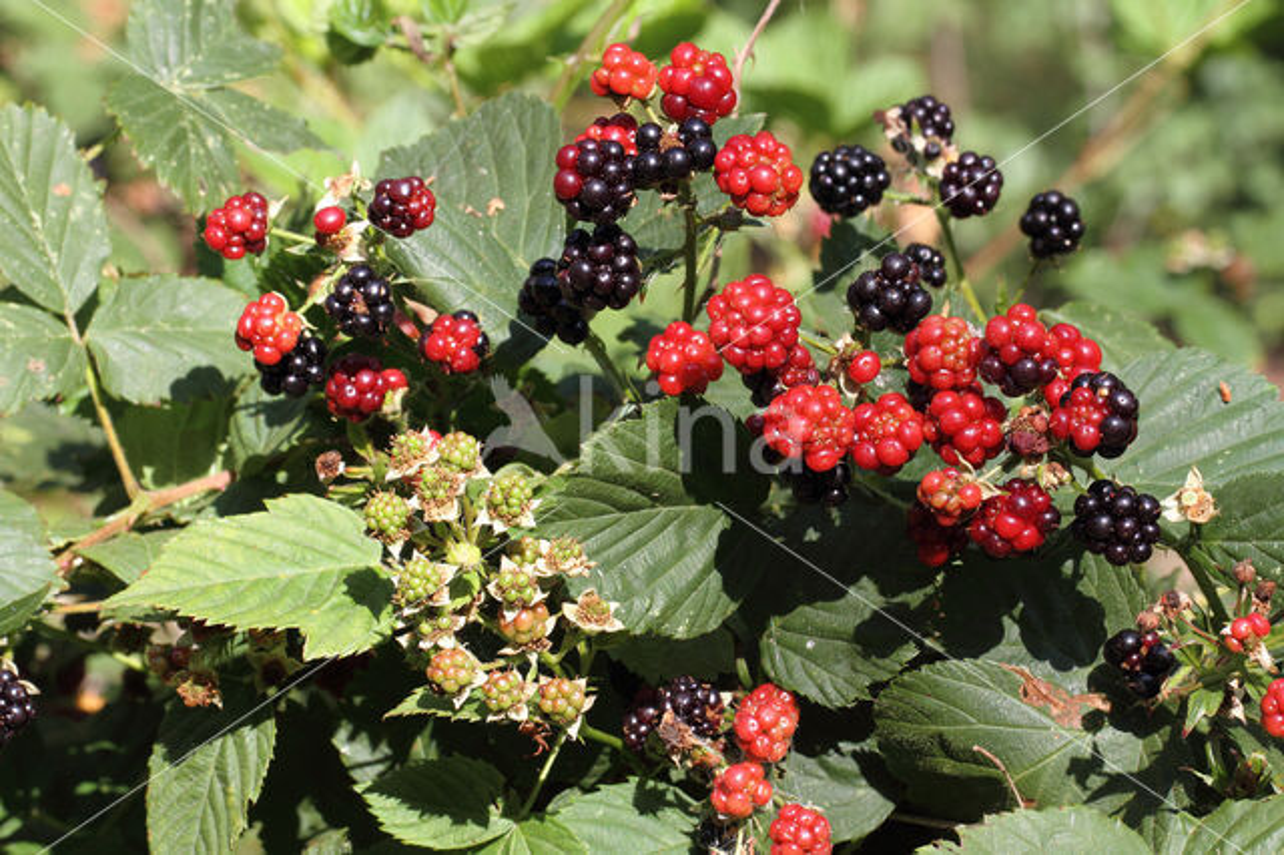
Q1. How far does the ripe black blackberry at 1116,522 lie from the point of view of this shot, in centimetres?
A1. around 34.4 cm

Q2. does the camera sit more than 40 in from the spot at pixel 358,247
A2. no

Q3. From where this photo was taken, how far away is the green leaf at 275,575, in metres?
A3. around 0.383 m

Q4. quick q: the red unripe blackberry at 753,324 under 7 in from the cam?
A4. no

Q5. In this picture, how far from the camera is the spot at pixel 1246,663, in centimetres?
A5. around 34.1 cm

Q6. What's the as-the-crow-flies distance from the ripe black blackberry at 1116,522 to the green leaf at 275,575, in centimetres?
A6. around 17.7 cm

